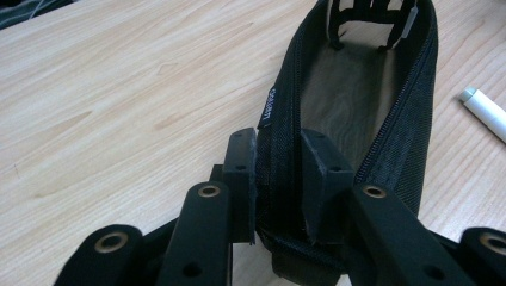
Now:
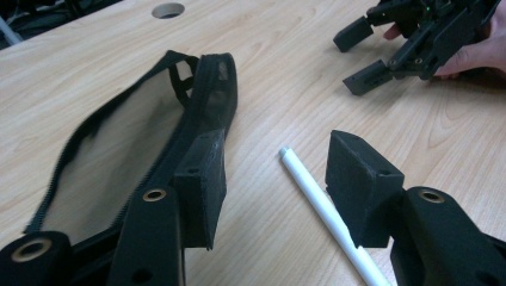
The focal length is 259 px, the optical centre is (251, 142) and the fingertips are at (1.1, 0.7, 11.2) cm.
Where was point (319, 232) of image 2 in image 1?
out of view
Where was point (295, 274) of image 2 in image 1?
out of view
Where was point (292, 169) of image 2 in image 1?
[483, 113]
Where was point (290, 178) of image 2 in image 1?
[478, 122]
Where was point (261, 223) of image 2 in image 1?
[454, 165]
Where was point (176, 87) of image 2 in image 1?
[332, 19]
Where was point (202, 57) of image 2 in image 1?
out of view
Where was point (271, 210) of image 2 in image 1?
[462, 153]
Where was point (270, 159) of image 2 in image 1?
[445, 101]
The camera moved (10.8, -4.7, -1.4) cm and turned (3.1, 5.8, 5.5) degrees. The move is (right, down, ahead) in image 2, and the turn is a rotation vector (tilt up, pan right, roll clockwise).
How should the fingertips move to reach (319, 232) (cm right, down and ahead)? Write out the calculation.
Same point in image 1: out of view, so can't triangulate
Depth by eye ≈ 18.7 cm
Right of the camera = (x − centre x) × depth / focal length = (319 − 251) × 18.7 / 259 = 4.9 cm
Down from the camera = (y − centre y) × depth / focal length = (232 − 142) × 18.7 / 259 = 6.5 cm
From the fingertips = (right, down, depth) − fingertips = (4.9, 6.5, 18.7) − (1.1, 0.7, 11.2) = (3.8, 5.8, 7.5) cm
Is that point where the fingertips would close? no
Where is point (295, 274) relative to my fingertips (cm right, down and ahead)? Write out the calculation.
Same point in image 1: out of view, so can't triangulate
Depth by eye ≈ 17.1 cm
Right of the camera = (x − centre x) × depth / focal length = (295 − 251) × 17.1 / 259 = 2.9 cm
Down from the camera = (y − centre y) × depth / focal length = (274 − 142) × 17.1 / 259 = 8.7 cm
From the fingertips = (right, down, depth) − fingertips = (2.9, 8.7, 17.1) − (1.1, 0.7, 11.2) = (1.8, 8.0, 5.9) cm
Is that point where the fingertips would close? no
